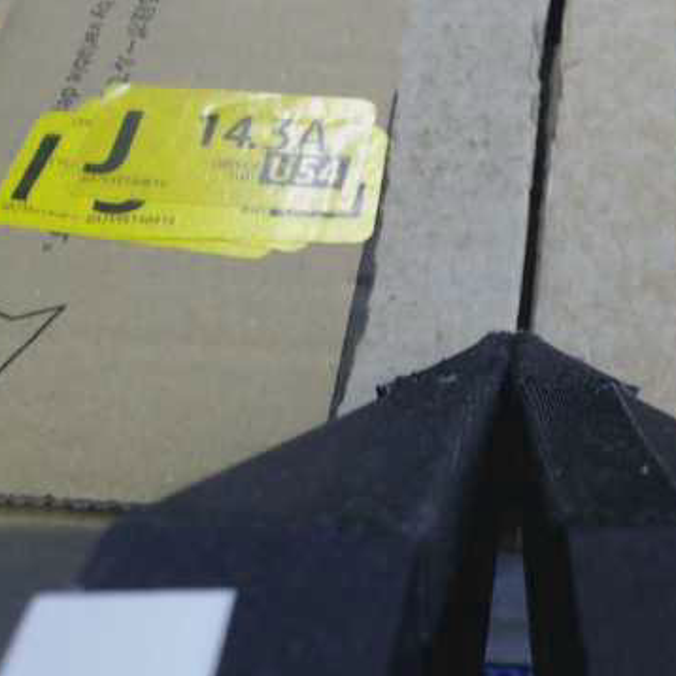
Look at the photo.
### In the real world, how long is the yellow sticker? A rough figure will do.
I'd guess 6 centimetres.

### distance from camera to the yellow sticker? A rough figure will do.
About 20 centimetres.

